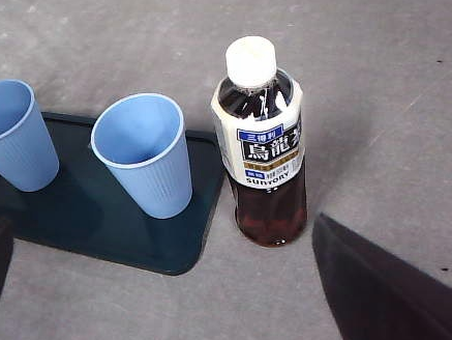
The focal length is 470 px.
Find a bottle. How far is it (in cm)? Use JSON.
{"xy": [255, 102], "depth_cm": 29.9}
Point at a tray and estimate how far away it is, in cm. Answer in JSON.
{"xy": [84, 214], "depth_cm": 48.0}
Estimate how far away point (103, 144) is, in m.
0.41
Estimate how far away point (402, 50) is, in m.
0.53
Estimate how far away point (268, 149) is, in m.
0.32
